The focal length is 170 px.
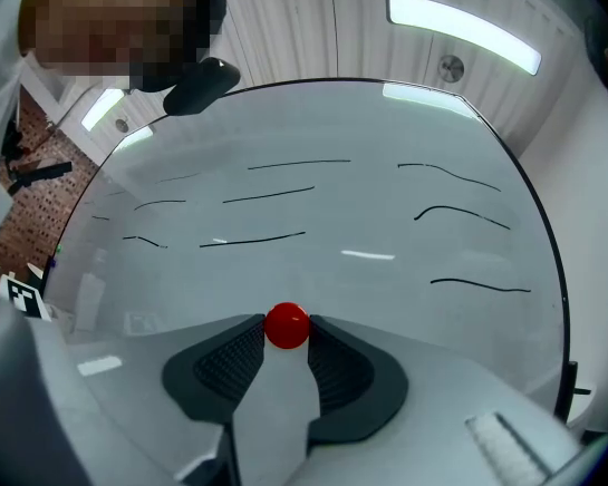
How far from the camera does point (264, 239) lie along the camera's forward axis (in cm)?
15.6

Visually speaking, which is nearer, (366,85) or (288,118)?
(288,118)

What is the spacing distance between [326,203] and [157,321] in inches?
8.46

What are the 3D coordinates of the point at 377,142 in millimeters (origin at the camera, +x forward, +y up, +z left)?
(198, 134, -102)

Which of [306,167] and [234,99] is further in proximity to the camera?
[234,99]

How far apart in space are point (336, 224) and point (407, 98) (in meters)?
0.349

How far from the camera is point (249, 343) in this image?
3.34 inches

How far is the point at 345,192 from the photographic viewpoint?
16.9 centimetres

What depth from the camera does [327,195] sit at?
170 mm

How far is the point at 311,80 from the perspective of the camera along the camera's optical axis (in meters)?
0.311

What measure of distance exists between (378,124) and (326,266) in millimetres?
236

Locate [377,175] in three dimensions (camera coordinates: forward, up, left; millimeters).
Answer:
(175, 74, -84)

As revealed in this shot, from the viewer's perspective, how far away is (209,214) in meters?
0.176

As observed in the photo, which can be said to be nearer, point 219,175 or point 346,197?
point 346,197

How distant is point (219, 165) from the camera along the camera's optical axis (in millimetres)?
211

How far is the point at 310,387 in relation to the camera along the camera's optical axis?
104mm

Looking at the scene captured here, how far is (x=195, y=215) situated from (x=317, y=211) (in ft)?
0.474
